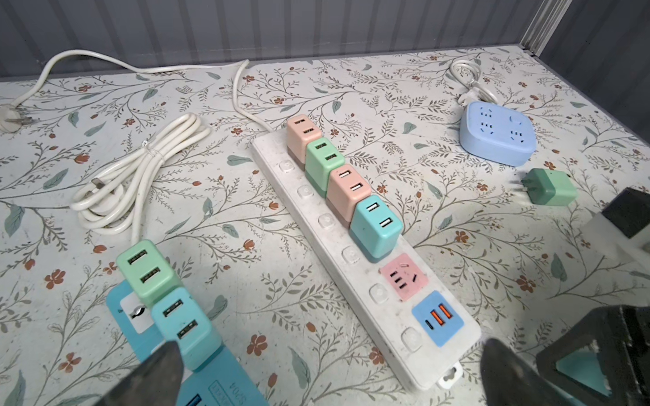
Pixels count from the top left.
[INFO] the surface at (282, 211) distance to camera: 349 mm
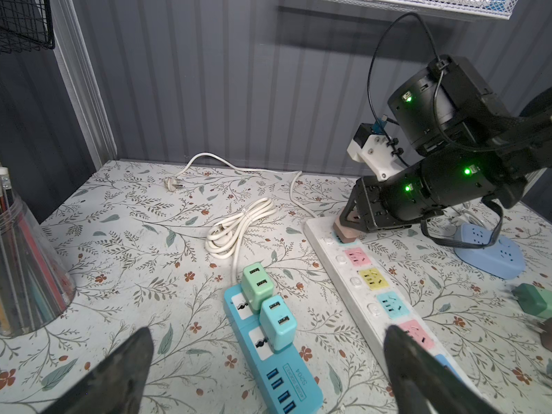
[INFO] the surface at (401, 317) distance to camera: 317 mm
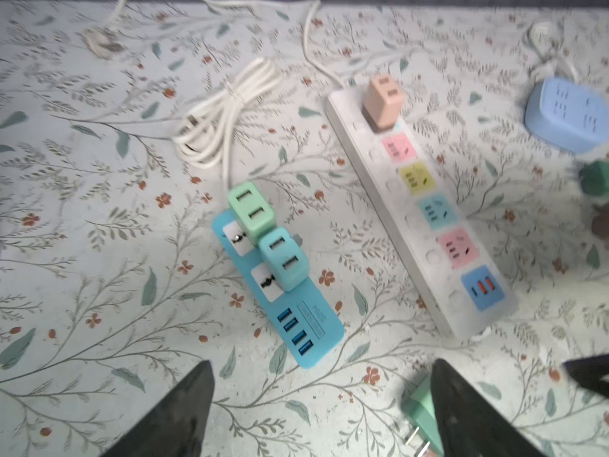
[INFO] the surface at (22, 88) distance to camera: 346 mm
